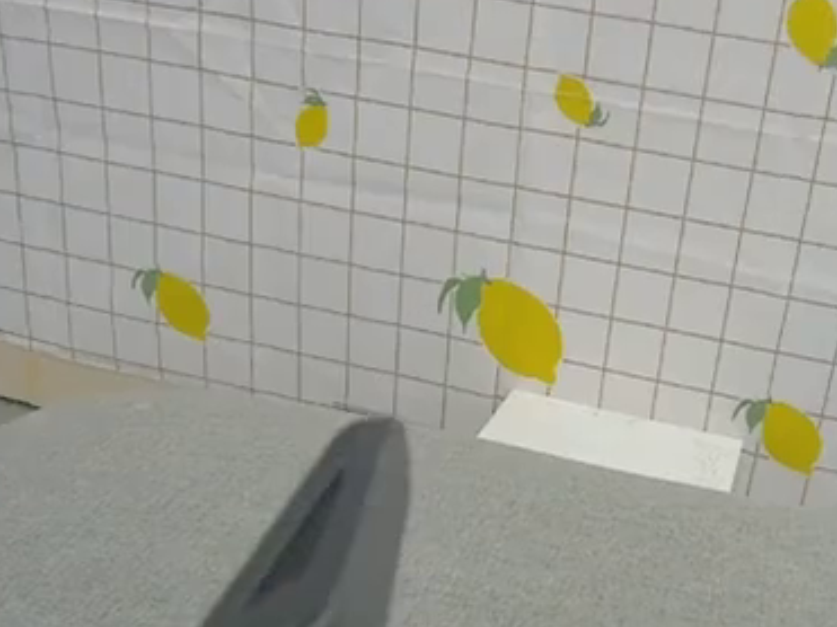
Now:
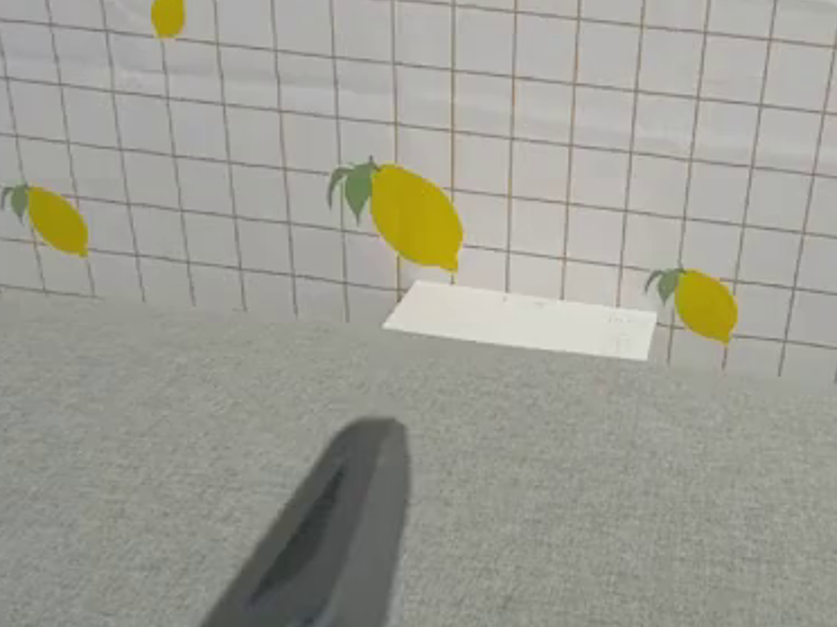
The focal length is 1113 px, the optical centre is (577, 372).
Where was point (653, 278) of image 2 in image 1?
[741, 407]
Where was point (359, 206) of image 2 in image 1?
[467, 315]
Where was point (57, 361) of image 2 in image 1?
[231, 455]
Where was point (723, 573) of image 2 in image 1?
out of view
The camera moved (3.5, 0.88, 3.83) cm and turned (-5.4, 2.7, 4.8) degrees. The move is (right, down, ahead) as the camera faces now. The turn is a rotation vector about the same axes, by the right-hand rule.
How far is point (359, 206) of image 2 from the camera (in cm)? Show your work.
Same point in image 1: (467, 315)
Lens distortion: small
With the camera's turn undone = (467, 315) rotated by (5.4, -2.7, -4.8) degrees = (404, 220)
Parallax in x = 404 - 359 = 45 px
Pixels from centre = 404 - 577 = -173 px
Depth = (focal length · move right - pixels from centre · move ahead) / parallax = (1113 · 3.5 - (-173) · 3.83) / 45 = (3895.5 - (-662.59)) / 45 = 4558.09 / 45 = 101.3 cm
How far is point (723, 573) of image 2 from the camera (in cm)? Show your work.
Same point in image 1: out of view, so can't triangulate
Estimated depth ≈ 32.8 cm
